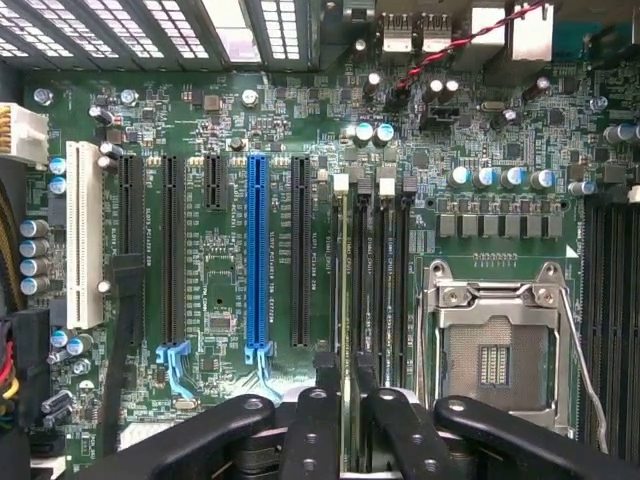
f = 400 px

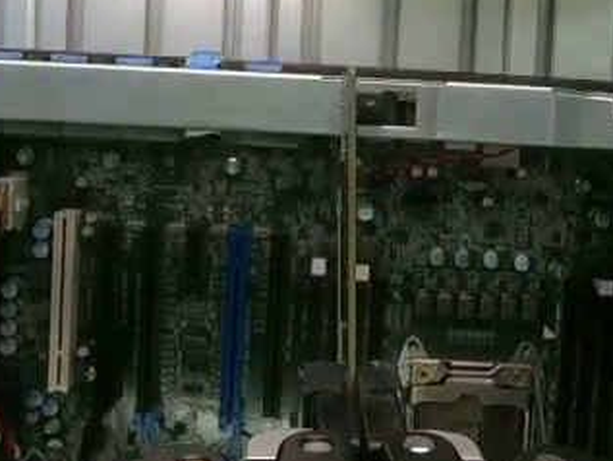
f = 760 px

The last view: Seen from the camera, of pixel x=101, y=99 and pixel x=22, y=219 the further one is pixel x=22, y=219.
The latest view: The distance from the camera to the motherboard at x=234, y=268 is 37 centimetres.
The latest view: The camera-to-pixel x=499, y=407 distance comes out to 38 centimetres.
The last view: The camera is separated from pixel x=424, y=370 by 38 centimetres.
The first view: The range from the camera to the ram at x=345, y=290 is 18 centimetres.
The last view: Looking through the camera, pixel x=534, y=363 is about 38 centimetres away.
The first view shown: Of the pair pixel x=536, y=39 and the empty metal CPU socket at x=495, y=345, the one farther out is the empty metal CPU socket at x=495, y=345.
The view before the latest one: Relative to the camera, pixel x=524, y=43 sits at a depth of 16 centimetres.
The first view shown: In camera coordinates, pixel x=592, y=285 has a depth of 19 centimetres.
